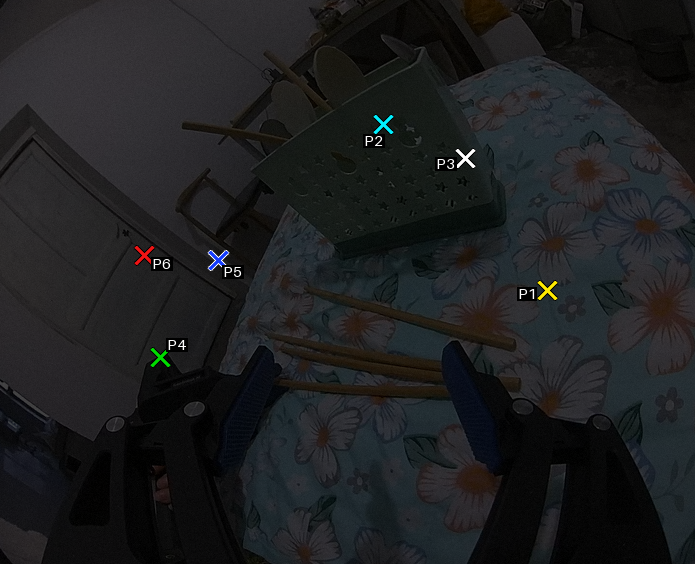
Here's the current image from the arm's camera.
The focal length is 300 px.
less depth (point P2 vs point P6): point P2
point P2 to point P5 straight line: 170.1 centimeters
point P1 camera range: 15.4 centimeters
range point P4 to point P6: 165.9 centimeters
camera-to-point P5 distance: 167.7 centimeters
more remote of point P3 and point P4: point P4
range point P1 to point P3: 10.3 centimeters
